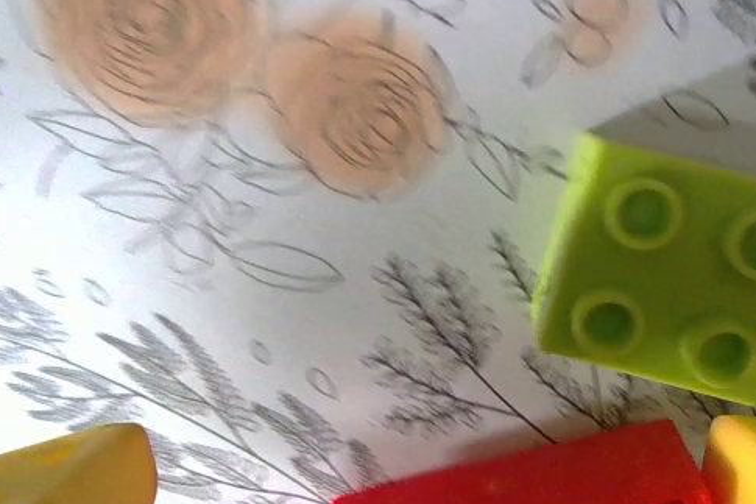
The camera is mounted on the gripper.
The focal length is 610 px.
**Should the gripper go up or down in the frame to approach the lime green brick at 730,291?**
up

**Hey, can you tell whether the lime green brick at 730,291 is left or right of the gripper in this picture?**
right

